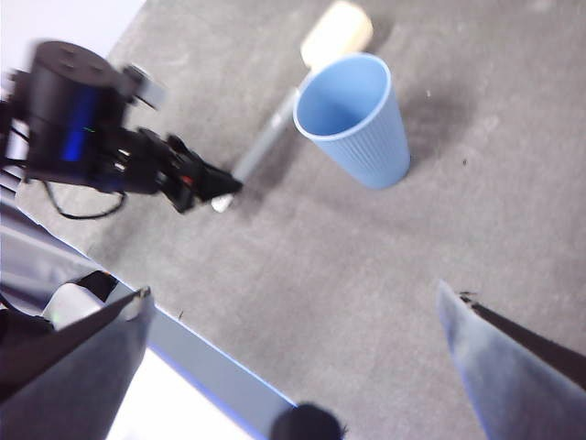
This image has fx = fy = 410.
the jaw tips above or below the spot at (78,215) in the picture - Below
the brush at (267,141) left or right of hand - Left
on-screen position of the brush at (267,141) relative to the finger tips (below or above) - Above
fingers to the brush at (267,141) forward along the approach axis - 37.5 centimeters
